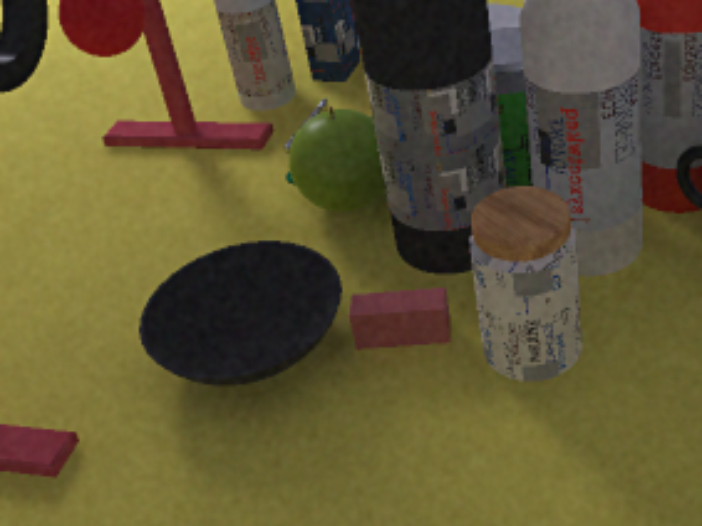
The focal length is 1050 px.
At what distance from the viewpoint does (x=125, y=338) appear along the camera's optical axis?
2.530 feet

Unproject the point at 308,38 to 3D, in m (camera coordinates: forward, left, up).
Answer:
(0.998, 0.041, 0.216)

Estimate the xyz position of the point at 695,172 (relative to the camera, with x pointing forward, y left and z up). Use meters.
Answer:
(0.750, -0.252, 0.066)

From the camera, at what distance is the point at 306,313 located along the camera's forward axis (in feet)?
2.451

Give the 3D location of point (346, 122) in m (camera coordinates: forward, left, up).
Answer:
(0.807, 0.004, 0.109)

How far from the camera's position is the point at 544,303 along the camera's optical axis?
62.1cm

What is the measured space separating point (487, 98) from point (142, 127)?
41.0 centimetres

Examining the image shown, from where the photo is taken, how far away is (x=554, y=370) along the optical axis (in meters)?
0.657

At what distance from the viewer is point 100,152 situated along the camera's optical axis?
0.987 meters

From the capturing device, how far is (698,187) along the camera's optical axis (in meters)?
0.759

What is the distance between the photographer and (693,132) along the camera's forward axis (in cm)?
72.9

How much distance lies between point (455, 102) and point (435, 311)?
137 mm

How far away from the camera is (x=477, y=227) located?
2.015 feet

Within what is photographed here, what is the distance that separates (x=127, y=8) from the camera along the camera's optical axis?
805mm
